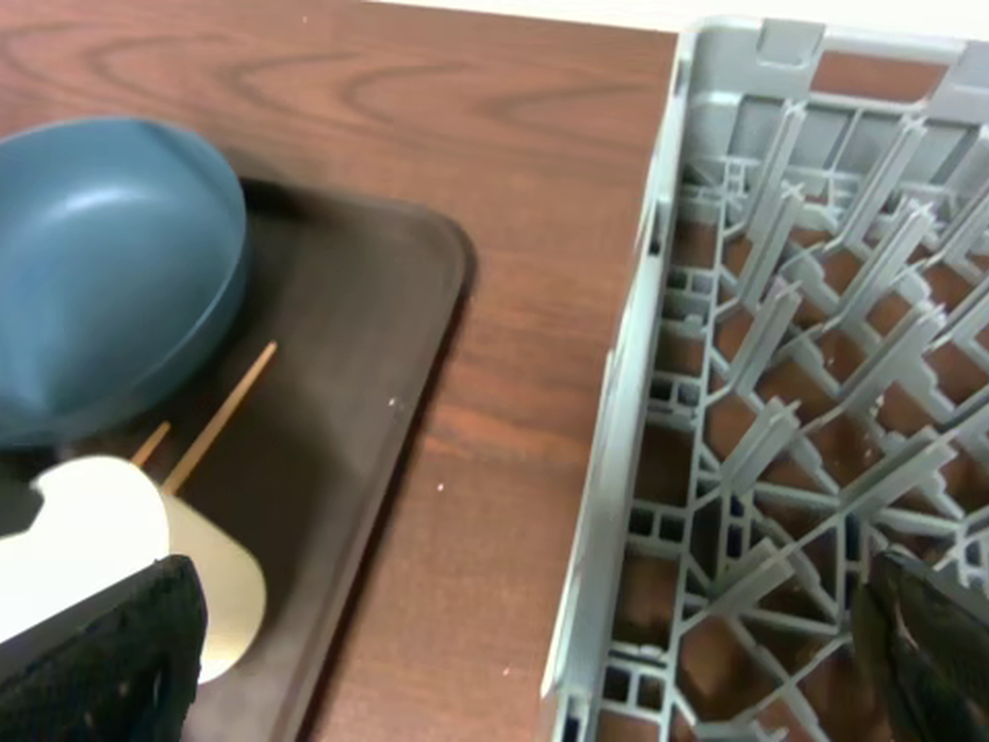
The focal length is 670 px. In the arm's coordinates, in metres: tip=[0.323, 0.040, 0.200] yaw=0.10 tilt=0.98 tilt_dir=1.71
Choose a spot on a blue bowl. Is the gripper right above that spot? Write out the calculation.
Blue bowl: at (42, 330)
Spot straight below the gripper: (542, 718)
Error right in the picture ≈ -0.278 m
Error up in the picture ≈ 0.188 m
Picture right, in the arm's axes = (cos(yaw), sin(yaw)) = (cos(0.10), sin(0.10)) = (0.995, 0.100)
Picture up, in the arm's axes = (-sin(yaw), cos(yaw)) = (-0.100, 0.995)
Move = error right × picture right + error up × picture up = -0.278 × (0.995, 0.100) + 0.188 × (-0.100, 0.995) = (-0.295, 0.159) m
Goal = tip + move = (0.323, 0.040) + (-0.295, 0.159) = (0.028, 0.199) m
Distance to move = √((-0.295)² + 0.159²) = 0.335 m
Lined up (within 0.02 m)? 0.335 ≥ 0.02, so no
